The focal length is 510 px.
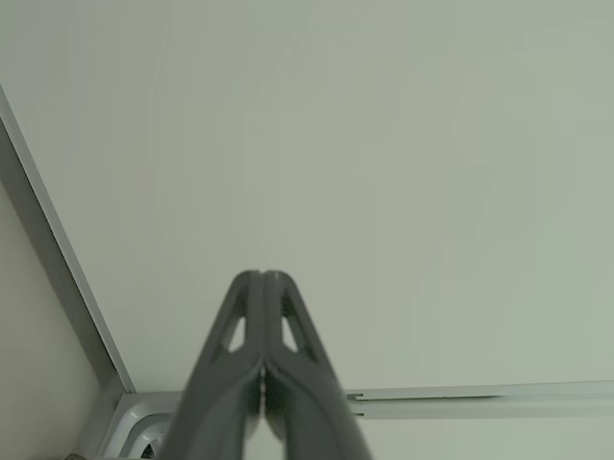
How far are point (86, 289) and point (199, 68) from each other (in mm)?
387

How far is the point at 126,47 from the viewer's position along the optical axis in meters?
0.554

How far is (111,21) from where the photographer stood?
0.540 meters

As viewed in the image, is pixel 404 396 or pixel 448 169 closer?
pixel 448 169

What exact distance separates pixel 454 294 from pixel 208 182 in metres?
0.366

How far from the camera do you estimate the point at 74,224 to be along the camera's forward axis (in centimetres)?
68.0

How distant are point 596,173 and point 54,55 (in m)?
0.622

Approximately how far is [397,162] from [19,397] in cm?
59.1

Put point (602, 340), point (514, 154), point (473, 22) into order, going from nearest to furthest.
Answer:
point (473, 22) → point (514, 154) → point (602, 340)

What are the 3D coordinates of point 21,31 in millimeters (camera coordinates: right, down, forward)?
(-315, -221, 544)

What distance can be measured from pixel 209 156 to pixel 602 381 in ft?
2.187

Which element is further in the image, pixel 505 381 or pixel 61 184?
pixel 505 381

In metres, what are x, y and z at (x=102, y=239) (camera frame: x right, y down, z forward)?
(-0.286, 0.013, 0.693)

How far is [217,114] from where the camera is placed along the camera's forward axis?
595 mm

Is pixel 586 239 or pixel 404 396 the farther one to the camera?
pixel 404 396

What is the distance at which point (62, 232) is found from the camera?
2.259ft

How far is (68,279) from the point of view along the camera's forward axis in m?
0.804

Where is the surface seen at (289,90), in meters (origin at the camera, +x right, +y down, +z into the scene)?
(-0.020, -0.154, 0.579)

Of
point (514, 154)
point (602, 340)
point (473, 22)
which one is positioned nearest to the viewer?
point (473, 22)

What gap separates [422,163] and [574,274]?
0.257m

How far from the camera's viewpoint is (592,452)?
0.856 m

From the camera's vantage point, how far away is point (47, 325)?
0.740m

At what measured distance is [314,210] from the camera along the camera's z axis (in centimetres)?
66.1
